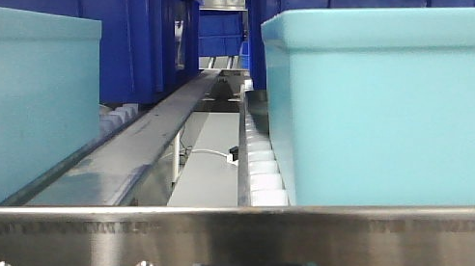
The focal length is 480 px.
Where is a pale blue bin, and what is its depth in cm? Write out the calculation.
Location: (20, 68)
Opposite edges: (21, 11), (21, 186)
Size in pixels = 186 - 11 = 175 px
Real size ≈ 11.1 cm
Distance from the camera = focal length * real size / size in pixels = 480 * 11.1 / 175 = 30.4 cm
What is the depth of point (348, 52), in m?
0.245
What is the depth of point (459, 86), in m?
0.254
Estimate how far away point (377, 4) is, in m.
0.638
